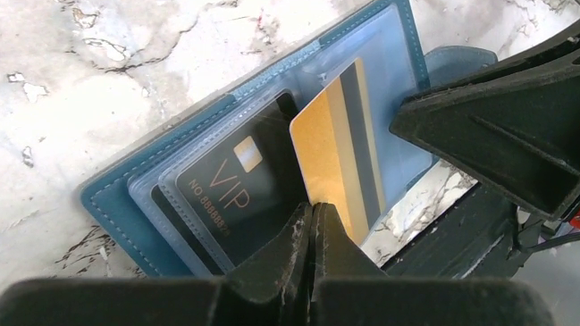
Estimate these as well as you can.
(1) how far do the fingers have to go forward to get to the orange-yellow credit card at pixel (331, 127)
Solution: Estimated 2.9 centimetres.
